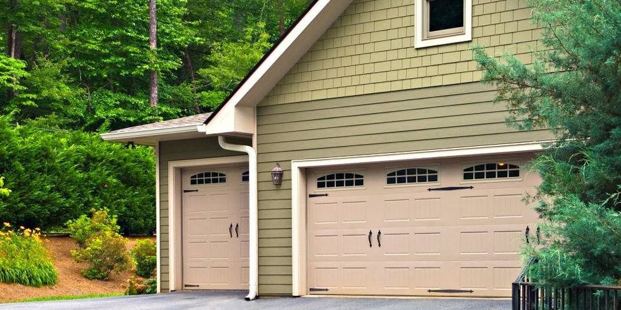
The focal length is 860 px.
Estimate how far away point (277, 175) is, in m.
12.680
